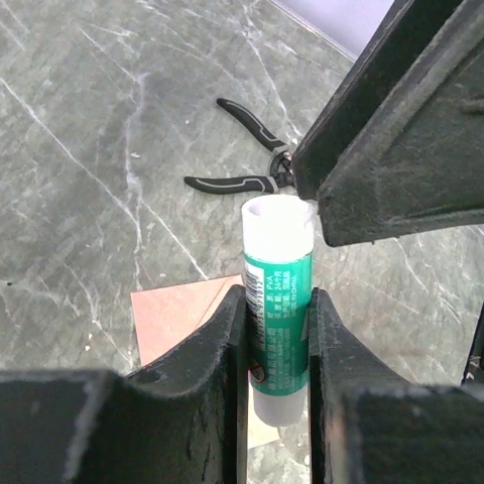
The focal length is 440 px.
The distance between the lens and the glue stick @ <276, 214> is 11.3 centimetres.
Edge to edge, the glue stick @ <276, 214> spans 1.6 centimetres.
